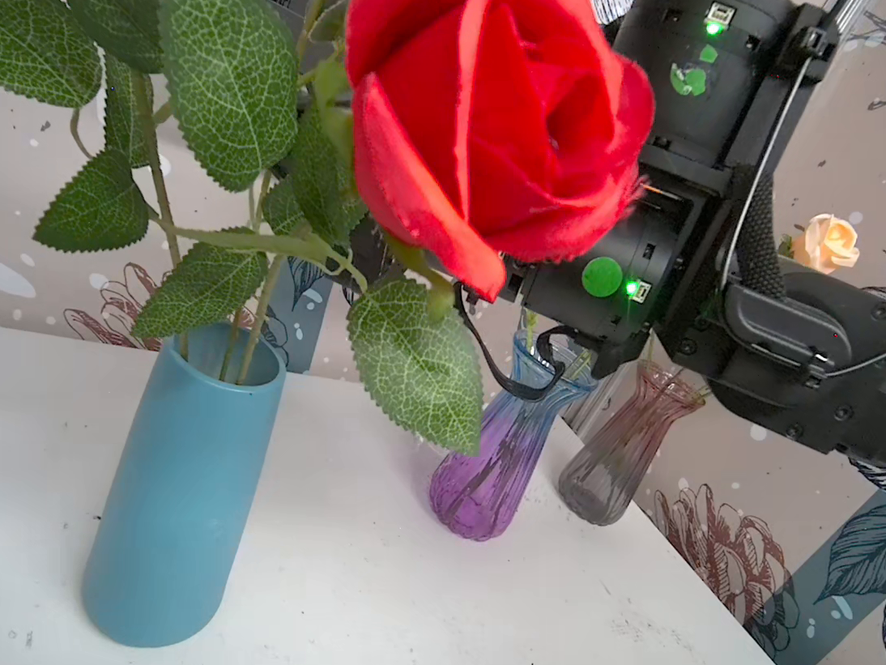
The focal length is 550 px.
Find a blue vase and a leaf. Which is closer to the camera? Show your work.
Blue vase: pixel (180, 497), depth: about 33.1 cm
Leaf: pixel (223, 31), depth: about 18.5 cm
Compare the depths: 18.5 < 33.1
Closer to the camera: leaf
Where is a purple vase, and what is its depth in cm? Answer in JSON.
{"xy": [477, 483], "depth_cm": 61.5}
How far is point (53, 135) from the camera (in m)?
0.54
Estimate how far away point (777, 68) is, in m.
0.19
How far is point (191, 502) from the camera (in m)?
0.33
